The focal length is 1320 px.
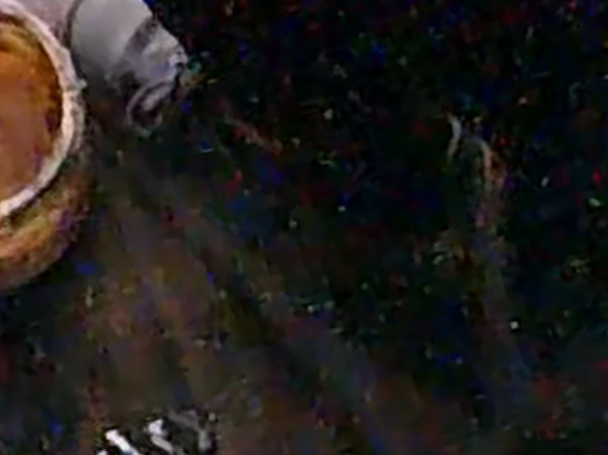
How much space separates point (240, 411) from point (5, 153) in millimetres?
215

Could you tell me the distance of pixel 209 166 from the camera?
80.2 cm

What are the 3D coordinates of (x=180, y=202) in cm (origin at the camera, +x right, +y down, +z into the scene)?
(-7.5, -1.5, 80.2)

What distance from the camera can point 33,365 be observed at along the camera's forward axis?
780mm

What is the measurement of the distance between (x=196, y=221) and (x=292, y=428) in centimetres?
13.6

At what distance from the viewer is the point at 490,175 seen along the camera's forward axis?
0.678 metres

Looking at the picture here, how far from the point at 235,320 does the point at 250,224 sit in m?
0.059

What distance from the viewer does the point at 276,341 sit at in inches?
31.86

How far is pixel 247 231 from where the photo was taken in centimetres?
80.9

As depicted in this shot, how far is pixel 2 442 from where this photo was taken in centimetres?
76.7

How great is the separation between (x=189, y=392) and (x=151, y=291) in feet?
0.210

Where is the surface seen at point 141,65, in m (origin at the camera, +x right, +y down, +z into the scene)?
(-0.099, -0.098, 0.797)

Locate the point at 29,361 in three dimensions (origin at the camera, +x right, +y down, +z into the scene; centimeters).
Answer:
(-16.2, 8.0, 78.0)

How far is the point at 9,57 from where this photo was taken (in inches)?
31.14

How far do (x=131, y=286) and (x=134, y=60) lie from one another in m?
0.138

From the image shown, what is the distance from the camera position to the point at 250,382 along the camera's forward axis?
80.4 centimetres

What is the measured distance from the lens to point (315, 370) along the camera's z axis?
31.86 inches

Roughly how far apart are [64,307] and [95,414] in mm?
66
